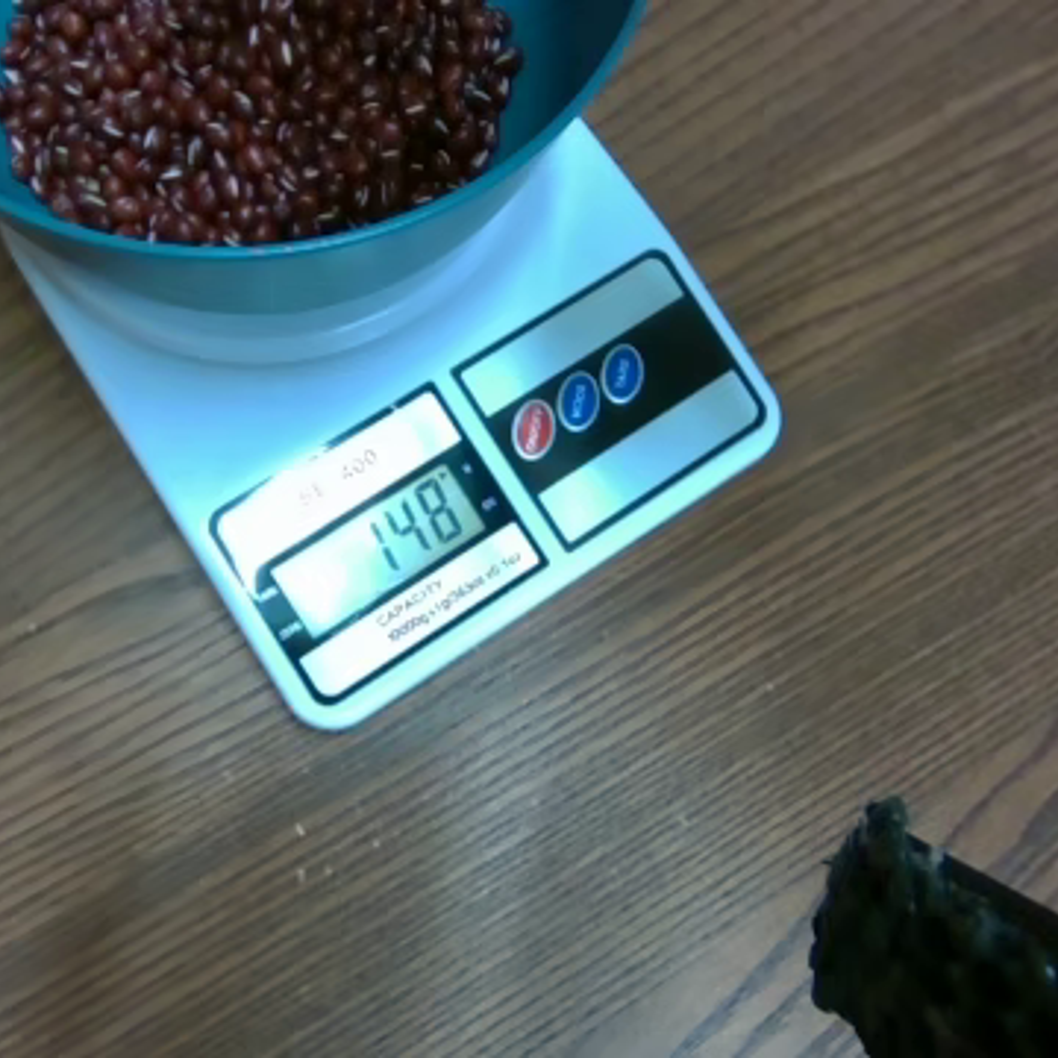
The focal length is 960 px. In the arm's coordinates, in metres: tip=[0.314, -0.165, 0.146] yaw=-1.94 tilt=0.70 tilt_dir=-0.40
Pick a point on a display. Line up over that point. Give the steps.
Display: pixel (418, 524)
Spot straight below the gripper: (369, 811)
Offset right in the image ≈ 0.011 m
Offset up in the image ≈ 0.071 m
Image right, in the arm's axes = (cos(yaw), sin(yaw)) = (cos(-1.94), sin(-1.94)) = (-0.361, -0.933)
Image up, in the arm's axes = (-sin(yaw), cos(yaw)) = (0.933, -0.361)
Move = offset right × image right + offset up × image up = 0.011 × (-0.361, -0.933) + 0.071 × (0.933, -0.361) = (0.062, -0.036) m
New position = tip + move = (0.314, -0.165) + (0.062, -0.036) = (0.376, -0.201) m
Distance to move = √(0.062² + (-0.036)²) = 0.072 m
Lined up to begin with (within 0.02 m)? 0.072 ≥ 0.02, so no
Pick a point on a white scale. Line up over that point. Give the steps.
White scale: pixel (489, 415)
Spot straight below the gripper: (369, 811)
Offset right in the image ≈ 0.029 m
Offset up in the image ≈ 0.099 m
Image right, in the arm's axes = (cos(yaw), sin(yaw)) = (cos(-1.94), sin(-1.94)) = (-0.361, -0.933)
Image up, in the arm's axes = (-sin(yaw), cos(yaw)) = (0.933, -0.361)
Move = offset right × image right + offset up × image up = 0.029 × (-0.361, -0.933) + 0.099 × (0.933, -0.361) = (0.082, -0.063) m
New position = tip + move = (0.314, -0.165) + (0.082, -0.063) = (0.396, -0.228) m
Distance to move = √(0.082² + (-0.063)²) = 0.103 m
Lined up to begin with (within 0.02 m)? 0.103 ≥ 0.02, so no
